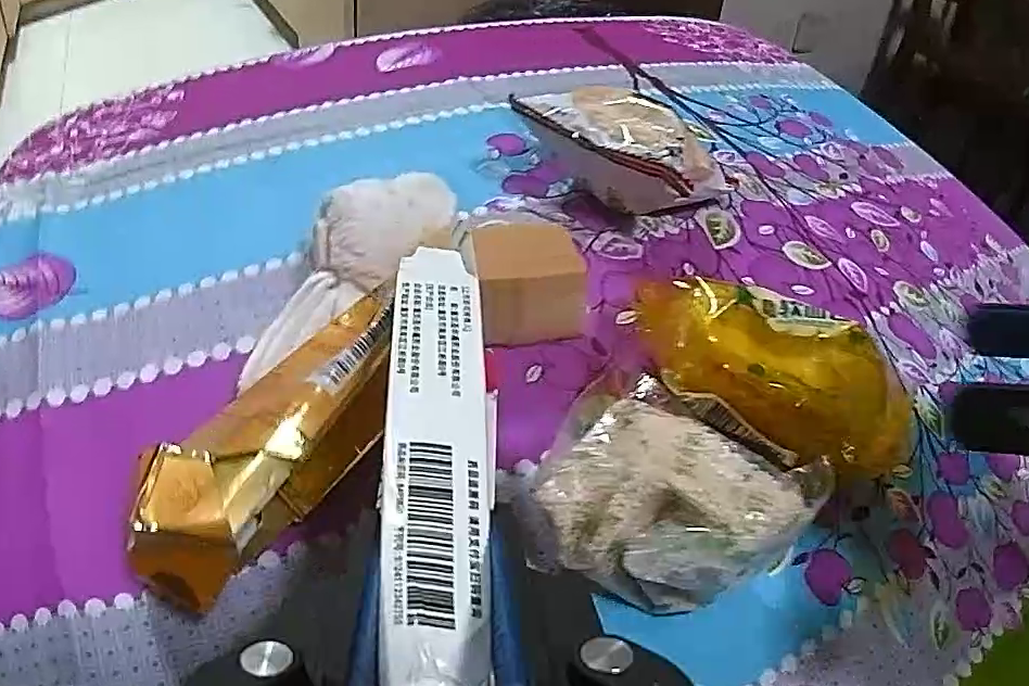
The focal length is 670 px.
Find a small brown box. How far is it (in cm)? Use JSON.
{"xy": [526, 279], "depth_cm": 20.9}
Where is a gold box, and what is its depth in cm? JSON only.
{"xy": [259, 458], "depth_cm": 14.9}
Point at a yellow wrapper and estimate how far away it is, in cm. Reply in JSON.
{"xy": [771, 370], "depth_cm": 18.2}
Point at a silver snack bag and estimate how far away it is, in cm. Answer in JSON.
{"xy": [623, 150], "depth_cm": 24.7}
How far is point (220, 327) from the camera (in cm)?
22.8
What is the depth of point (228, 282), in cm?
24.3
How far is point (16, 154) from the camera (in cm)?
30.8
